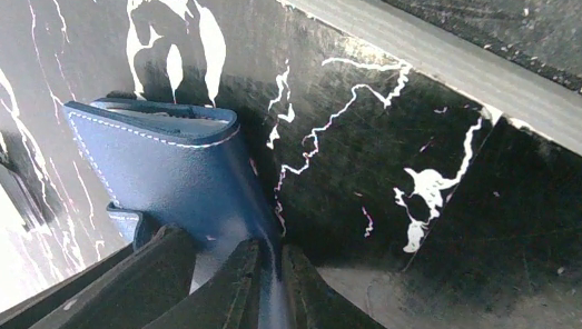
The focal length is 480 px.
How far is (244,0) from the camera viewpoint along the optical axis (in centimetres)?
10.8

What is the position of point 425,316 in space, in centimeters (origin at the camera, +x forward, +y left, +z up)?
(12.3, -3.5, -3.9)

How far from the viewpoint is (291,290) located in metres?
0.115

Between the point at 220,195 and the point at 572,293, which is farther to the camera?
the point at 220,195

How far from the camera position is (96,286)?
13.5cm

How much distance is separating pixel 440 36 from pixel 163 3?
7.2 cm

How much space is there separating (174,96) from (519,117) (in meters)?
0.098

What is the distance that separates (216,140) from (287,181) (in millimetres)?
23

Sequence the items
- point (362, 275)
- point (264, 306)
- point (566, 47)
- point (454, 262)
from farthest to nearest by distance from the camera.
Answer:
point (264, 306) > point (362, 275) > point (454, 262) > point (566, 47)

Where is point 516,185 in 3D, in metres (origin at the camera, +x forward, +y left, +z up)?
(0.088, -0.041, -0.004)

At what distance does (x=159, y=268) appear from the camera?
148 mm

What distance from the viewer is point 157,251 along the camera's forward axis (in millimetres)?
150

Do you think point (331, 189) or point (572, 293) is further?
point (331, 189)

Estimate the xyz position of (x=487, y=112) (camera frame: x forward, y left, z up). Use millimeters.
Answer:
(85, -34, 9)

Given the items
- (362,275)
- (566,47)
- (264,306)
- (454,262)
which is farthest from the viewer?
(264,306)

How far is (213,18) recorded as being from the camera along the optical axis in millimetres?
117

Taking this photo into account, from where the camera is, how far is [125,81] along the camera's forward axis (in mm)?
160

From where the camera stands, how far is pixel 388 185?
0.355 feet

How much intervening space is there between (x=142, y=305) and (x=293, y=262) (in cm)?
5.2

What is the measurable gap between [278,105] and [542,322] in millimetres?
76

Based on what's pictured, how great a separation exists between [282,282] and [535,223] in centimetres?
7.6

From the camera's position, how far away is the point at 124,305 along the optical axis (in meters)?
0.134

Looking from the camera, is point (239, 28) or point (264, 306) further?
point (264, 306)
